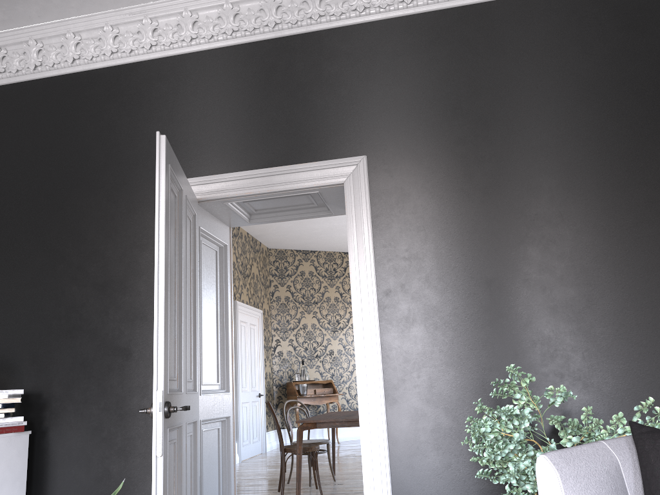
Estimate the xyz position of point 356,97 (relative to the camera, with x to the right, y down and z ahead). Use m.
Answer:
(0.18, -1.10, 3.89)

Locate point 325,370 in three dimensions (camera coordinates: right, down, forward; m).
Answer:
(-0.10, 2.27, 11.61)

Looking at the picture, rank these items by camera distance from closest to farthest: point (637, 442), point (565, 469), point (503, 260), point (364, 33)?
point (565, 469) < point (637, 442) < point (503, 260) < point (364, 33)

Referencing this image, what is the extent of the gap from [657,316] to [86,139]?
400 centimetres

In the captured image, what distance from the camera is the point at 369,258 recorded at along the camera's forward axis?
11.9 feet

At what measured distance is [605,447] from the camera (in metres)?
2.04

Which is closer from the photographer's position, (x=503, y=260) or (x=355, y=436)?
(x=503, y=260)

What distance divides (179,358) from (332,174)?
1548 millimetres

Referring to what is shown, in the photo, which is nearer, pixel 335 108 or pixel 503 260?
pixel 503 260

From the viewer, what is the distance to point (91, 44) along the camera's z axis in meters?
4.36

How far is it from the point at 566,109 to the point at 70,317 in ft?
11.7

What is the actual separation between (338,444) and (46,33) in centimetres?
861

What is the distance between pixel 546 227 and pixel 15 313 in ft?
12.0

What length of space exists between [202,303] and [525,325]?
2.16 m

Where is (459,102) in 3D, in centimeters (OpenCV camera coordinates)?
(85, -103, 374)

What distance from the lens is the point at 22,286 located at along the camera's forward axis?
13.5ft

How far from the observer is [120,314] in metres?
3.90

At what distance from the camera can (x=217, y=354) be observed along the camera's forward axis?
167 inches

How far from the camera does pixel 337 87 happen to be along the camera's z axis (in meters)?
3.94

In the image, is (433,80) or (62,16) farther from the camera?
(62,16)

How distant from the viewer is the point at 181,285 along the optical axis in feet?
10.6

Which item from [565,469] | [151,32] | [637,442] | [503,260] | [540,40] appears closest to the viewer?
[565,469]

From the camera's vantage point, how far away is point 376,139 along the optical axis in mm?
3801
